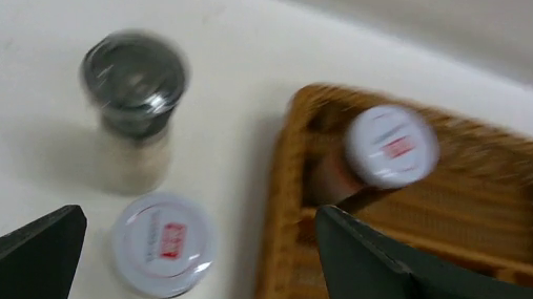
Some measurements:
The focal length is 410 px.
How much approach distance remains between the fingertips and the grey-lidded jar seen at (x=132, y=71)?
0.114 m.
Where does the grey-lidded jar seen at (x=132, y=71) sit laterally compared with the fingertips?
Left 0.041 m.
